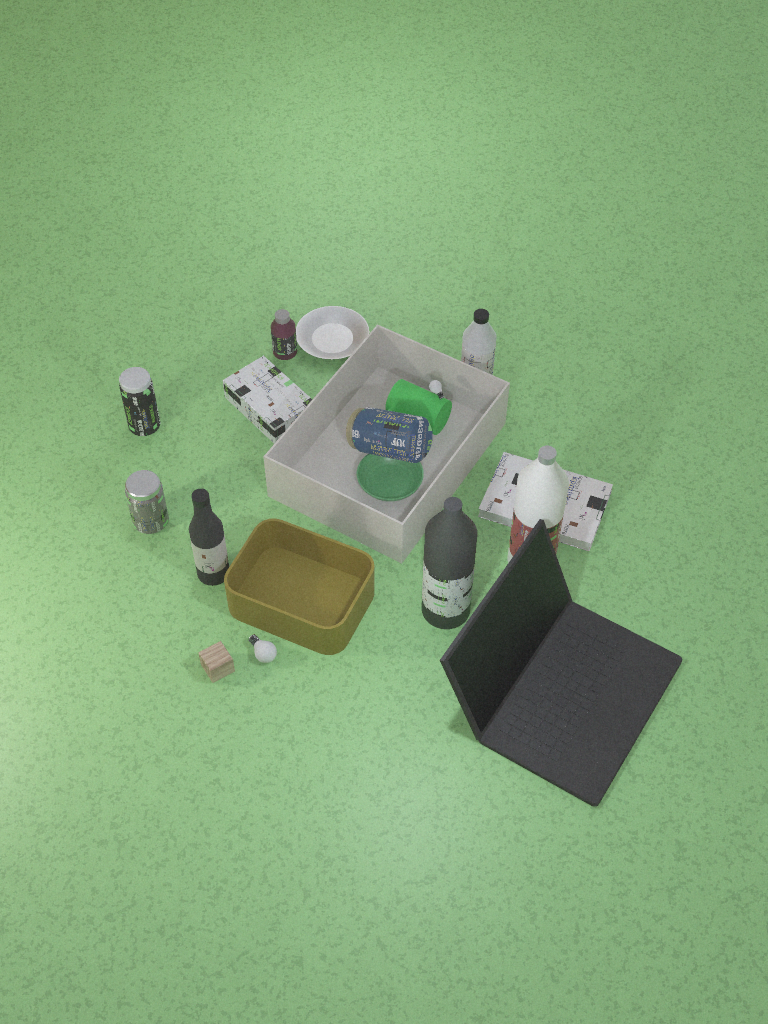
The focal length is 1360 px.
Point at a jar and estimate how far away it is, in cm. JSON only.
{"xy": [389, 434], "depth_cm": 253.3}
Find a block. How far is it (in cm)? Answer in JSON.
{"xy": [216, 661], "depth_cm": 234.1}
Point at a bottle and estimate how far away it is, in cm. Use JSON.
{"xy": [539, 499], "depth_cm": 231.1}
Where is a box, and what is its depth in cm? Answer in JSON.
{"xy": [266, 397], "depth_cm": 269.4}
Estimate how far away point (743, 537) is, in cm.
255.5
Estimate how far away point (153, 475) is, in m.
2.49
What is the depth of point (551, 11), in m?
3.58
